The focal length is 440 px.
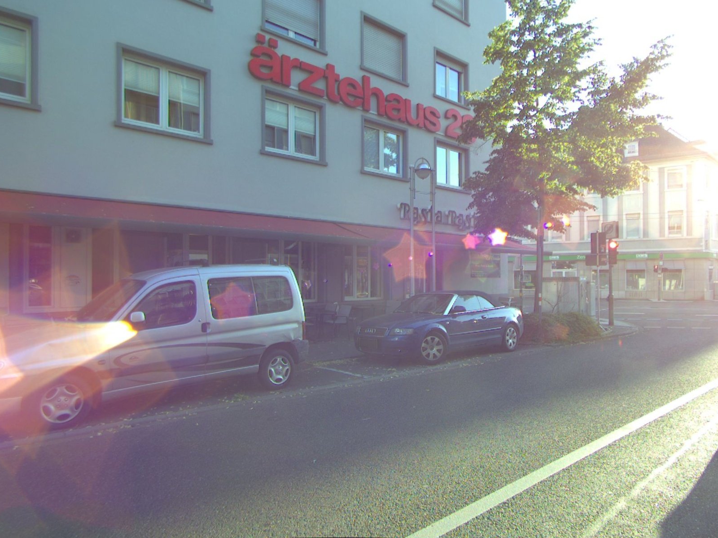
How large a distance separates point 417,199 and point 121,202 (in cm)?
928

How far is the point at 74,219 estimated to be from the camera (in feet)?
22.7

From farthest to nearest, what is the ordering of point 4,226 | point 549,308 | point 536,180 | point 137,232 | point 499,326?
point 549,308 > point 536,180 > point 499,326 > point 137,232 > point 4,226

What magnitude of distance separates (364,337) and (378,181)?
6.69 m

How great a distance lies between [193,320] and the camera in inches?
217

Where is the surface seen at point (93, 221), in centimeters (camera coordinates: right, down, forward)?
(-435, -74, 709)

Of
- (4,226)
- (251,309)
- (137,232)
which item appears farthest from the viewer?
(137,232)

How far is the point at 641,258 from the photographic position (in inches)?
1492

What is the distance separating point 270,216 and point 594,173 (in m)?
8.17

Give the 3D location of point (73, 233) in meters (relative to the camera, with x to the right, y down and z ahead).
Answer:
(-5.74, -0.68, 8.70)

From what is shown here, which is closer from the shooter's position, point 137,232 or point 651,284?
point 137,232

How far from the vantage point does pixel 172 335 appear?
17.4ft

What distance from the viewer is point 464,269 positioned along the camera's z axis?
55.0 ft

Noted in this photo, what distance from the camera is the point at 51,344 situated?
450 centimetres

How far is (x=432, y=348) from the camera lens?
8.43 meters

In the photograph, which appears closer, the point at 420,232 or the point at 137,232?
the point at 137,232

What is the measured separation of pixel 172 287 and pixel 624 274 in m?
41.5

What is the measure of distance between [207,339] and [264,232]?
3.82m

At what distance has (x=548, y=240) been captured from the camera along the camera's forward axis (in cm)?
4120

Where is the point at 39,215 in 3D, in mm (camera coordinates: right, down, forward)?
(-4890, -788, 6610)

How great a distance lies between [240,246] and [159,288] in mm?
5581

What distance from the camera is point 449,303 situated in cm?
899

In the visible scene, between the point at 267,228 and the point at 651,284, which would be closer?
the point at 267,228
